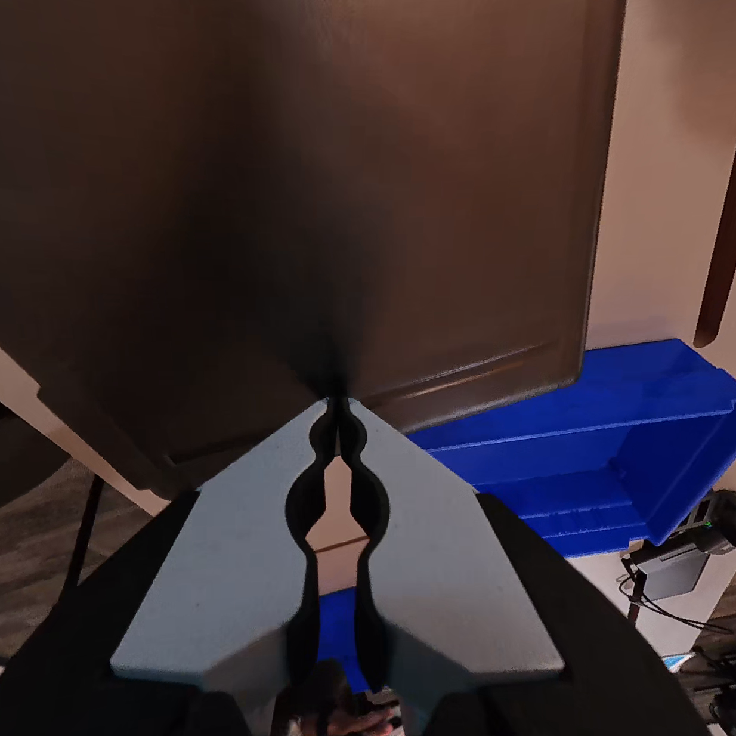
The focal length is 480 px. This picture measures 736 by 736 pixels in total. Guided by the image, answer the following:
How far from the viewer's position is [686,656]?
122.1cm

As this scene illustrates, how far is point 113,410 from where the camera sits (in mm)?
141

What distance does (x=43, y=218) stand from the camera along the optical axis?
10.7 cm

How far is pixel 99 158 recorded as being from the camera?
102mm

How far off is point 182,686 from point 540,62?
12.7 cm

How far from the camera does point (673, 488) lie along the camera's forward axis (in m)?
0.483

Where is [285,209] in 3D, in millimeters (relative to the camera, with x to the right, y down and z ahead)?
(-20, -34, 116)

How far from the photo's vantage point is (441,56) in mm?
105

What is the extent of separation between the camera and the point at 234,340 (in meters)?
0.134

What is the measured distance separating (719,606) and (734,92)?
150.41 inches

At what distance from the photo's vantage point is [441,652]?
0.201 feet

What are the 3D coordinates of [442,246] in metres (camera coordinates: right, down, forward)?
(0.018, -0.029, 0.129)

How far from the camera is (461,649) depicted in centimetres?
6.2

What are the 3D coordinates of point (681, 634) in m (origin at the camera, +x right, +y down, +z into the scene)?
(0.734, 0.639, 1.099)

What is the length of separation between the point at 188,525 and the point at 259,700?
3.2 centimetres
